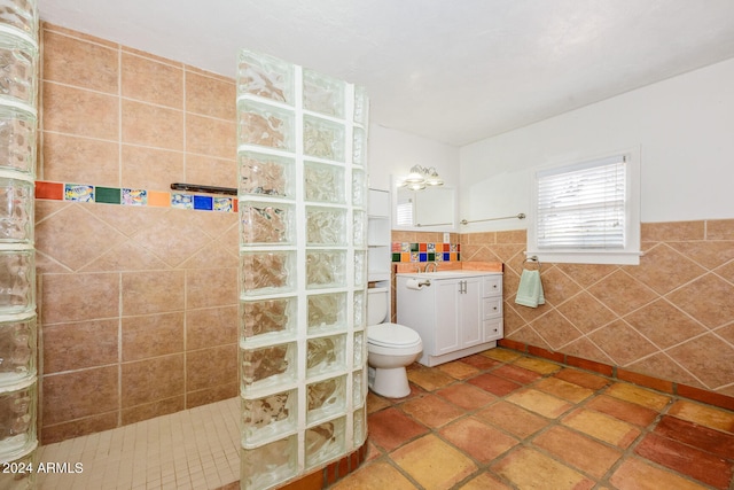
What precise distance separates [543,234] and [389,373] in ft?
6.15

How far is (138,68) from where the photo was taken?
180 cm

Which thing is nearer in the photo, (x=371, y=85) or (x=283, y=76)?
(x=283, y=76)

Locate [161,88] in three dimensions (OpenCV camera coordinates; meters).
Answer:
(-1.26, -0.95, 1.87)

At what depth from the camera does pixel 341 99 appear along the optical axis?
1327 millimetres

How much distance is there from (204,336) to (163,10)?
1.83m

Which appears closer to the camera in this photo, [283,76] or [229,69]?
[283,76]

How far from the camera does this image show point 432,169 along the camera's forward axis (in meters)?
3.27

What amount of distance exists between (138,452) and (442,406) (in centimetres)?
171

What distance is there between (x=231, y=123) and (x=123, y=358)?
1601 millimetres

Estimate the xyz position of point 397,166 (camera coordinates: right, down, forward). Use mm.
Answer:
(299, -768, 3012)

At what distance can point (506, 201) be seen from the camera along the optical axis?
3.07 metres

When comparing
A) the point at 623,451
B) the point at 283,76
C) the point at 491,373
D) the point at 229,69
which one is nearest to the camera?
the point at 283,76

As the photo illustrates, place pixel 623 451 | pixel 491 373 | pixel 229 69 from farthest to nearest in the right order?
pixel 491 373, pixel 229 69, pixel 623 451

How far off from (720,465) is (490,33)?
7.93 ft

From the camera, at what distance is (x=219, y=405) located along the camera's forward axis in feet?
6.64

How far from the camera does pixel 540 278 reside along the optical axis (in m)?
2.80

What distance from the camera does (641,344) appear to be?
2248mm

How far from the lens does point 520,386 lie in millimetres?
2268

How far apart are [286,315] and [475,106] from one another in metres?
2.30

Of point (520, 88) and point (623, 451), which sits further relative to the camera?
point (520, 88)

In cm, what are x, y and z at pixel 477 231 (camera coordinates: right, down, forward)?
(121, -15, 333)

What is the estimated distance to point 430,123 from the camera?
2.87 meters
